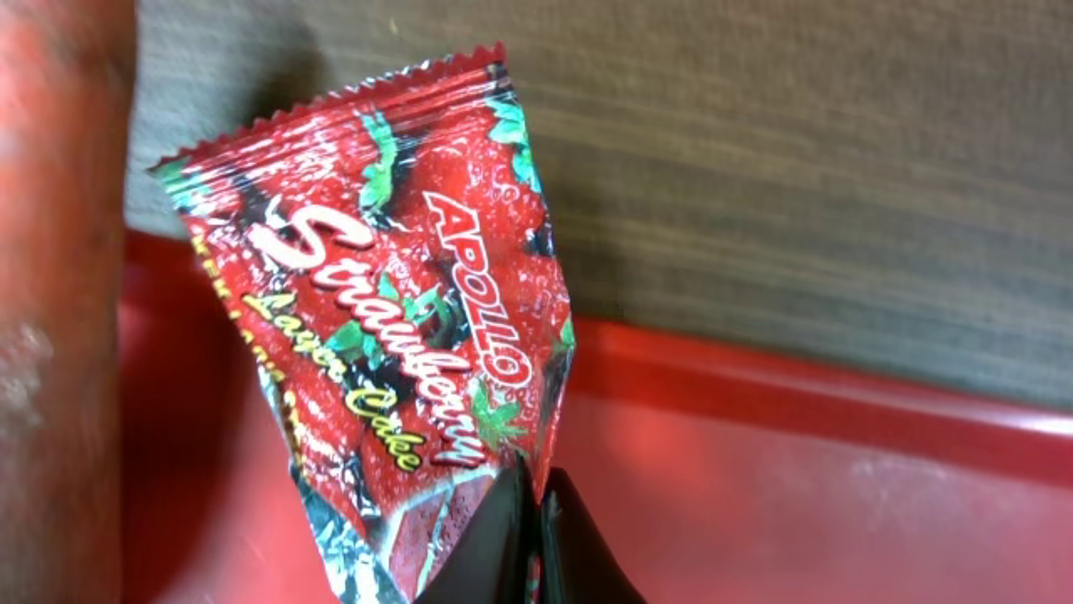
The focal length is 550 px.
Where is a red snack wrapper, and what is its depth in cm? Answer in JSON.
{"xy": [394, 287], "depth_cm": 8.9}
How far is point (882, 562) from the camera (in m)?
0.113
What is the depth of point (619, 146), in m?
0.111
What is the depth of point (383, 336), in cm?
9.0
